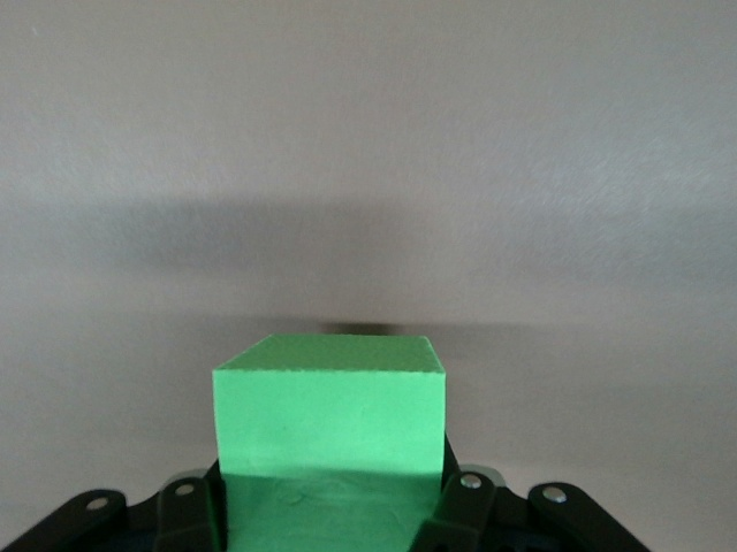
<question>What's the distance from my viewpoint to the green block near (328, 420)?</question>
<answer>It's about 11.0 cm away.</answer>
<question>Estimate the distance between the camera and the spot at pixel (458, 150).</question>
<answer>It's 18.0 cm away.</answer>
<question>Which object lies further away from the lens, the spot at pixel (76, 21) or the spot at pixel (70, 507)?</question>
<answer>Farther: the spot at pixel (76, 21)</answer>
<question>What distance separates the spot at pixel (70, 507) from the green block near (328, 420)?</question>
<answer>approx 6.3 cm</answer>
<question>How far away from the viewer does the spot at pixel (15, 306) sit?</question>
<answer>20.9 cm from the camera.</answer>
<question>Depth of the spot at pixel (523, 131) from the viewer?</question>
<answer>Maybe 17.7 cm.</answer>
